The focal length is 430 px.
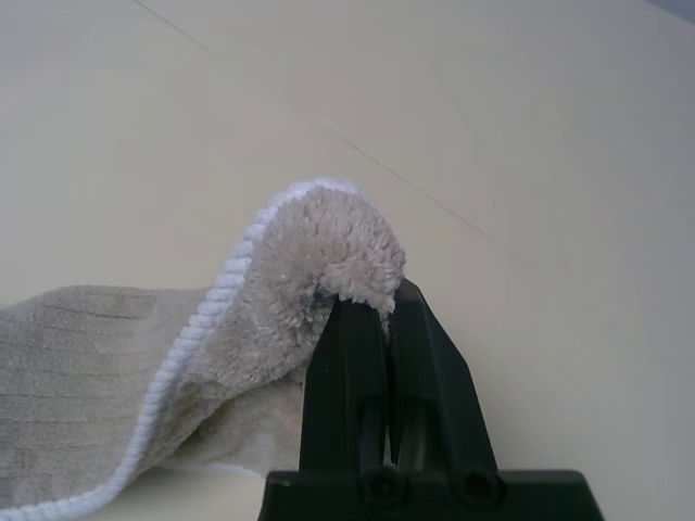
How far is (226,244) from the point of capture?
0.309m
